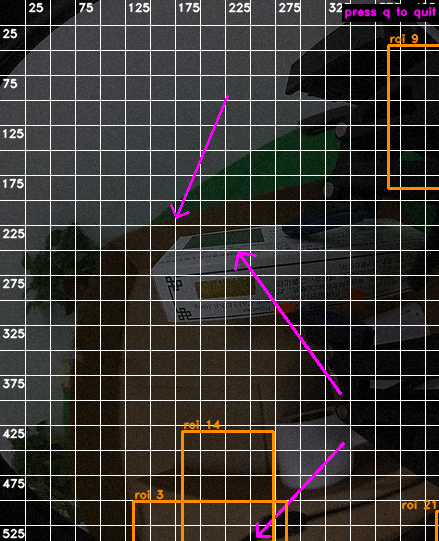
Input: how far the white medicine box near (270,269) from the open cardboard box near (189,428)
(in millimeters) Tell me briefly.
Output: Somewhere around 195 mm.
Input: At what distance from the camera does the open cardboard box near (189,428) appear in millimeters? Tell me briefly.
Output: Somewhere near 170 mm.
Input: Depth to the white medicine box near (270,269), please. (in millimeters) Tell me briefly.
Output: Roughly 102 mm from the viewpoint.
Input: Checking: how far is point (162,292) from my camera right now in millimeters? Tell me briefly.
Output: Approximately 109 mm.
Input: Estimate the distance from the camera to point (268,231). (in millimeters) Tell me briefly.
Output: 131 mm, roughly.
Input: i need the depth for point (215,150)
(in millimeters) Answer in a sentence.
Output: The camera is 571 mm from point (215,150).
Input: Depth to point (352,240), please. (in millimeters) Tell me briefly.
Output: Somewhere near 102 mm.
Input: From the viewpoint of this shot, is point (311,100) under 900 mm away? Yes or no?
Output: Yes
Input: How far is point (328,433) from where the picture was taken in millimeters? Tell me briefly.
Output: 102 mm from the camera.
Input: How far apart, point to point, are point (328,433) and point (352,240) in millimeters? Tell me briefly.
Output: Looks like 133 mm.
